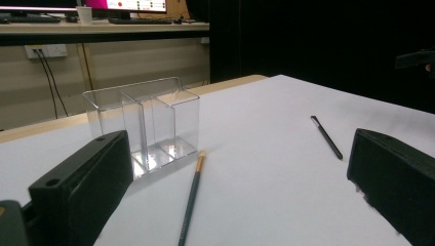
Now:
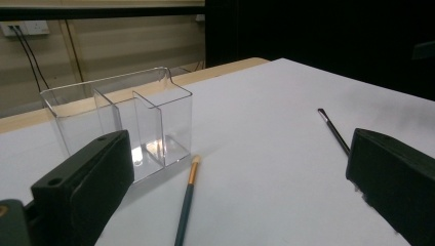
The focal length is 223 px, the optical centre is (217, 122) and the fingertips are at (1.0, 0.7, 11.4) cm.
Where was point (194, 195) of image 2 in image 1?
[201, 181]
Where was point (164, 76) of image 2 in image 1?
[176, 85]
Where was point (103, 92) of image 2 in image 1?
[128, 94]
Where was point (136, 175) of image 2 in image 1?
[144, 170]
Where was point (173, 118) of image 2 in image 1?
[184, 117]
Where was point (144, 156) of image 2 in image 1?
[157, 150]
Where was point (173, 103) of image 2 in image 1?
[185, 103]
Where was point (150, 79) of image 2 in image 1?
[164, 87]
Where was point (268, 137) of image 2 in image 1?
[265, 139]
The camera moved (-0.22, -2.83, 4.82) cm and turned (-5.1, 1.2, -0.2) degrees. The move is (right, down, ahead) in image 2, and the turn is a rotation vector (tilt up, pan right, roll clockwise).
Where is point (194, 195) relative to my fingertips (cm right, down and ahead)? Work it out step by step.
Match in image 1: (201, 181)
Lens distortion: small
With the camera's turn undone = (201, 181) rotated by (5.1, -1.2, 0.2) degrees = (196, 160)
Shift in y = 160 - 195 = -35 px
Pixels from centre = 160 - 122 = 38 px
Depth = (focal length · move down - pixels from centre · move ahead) / shift = (223 · (-2.83) - 38 · 4.82) / (-35) = (-631.09 - 183.16) / (-35) = -814.25 / (-35) = 23.3 cm
Right of the camera = (x - centre x) · depth / focal length = (194 - 217) · 23.3 / 223 = -2.4 cm
Down from the camera = (y - centre y) · depth / focal length = (195 - 122) · 23.3 / 223 = 7.6 cm
From the fingertips = (right, down, depth) - fingertips = (-2.4, 7.6, 23.3) - (1.0, 0.7, 11.4) = (-3.4, 6.9, 11.9) cm
If I closed now, would that point be between the fingertips? no
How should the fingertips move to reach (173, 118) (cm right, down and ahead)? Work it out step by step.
Match in image 1: (184, 117)
Lens distortion: small
With the camera's turn undone = (184, 117) rotated by (5.1, -1.2, 0.2) degrees = (179, 97)
Shift in y = 97 - 118 = -21 px
Pixels from centre = 97 - 122 = -25 px
Depth = (focal length · move down - pixels from centre · move ahead) / shift = (223 · (-2.83) - (-25) · 4.82) / (-21) = (-631.09 - (-120.5)) / (-21) = -510.59 / (-21) = 24.3 cm
Right of the camera = (x - centre x) · depth / focal length = (173 - 217) · 24.3 / 223 = -4.8 cm
Down from the camera = (y - centre y) · depth / focal length = (118 - 122) · 24.3 / 223 = -0.4 cm
From the fingertips = (right, down, depth) - fingertips = (-4.8, -0.4, 24.3) - (1.0, 0.7, 11.4) = (-5.8, -1.1, 12.9) cm
If I closed now, would that point be between the fingertips? no
